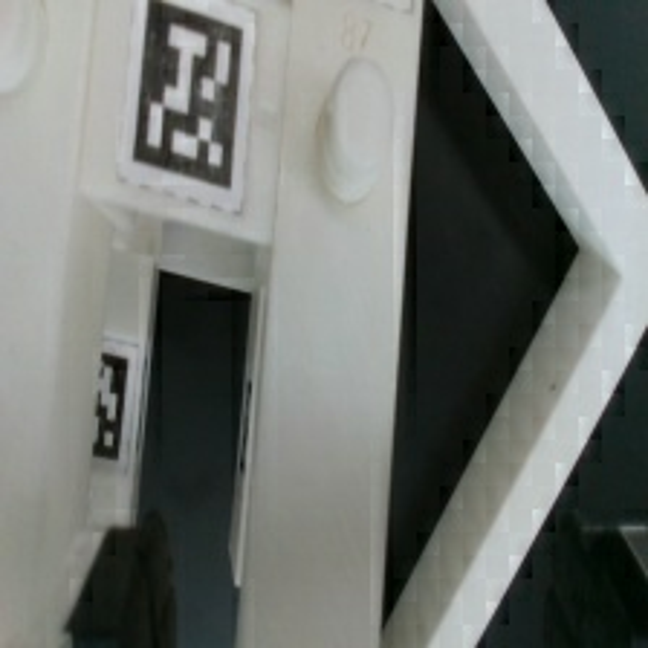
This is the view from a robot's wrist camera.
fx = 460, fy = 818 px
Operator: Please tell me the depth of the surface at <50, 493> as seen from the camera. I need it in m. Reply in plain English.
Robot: 0.096 metres.
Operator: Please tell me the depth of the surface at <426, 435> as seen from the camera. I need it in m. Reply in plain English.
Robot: 0.227 metres.
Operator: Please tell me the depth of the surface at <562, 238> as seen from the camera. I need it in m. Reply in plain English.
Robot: 0.217 metres.
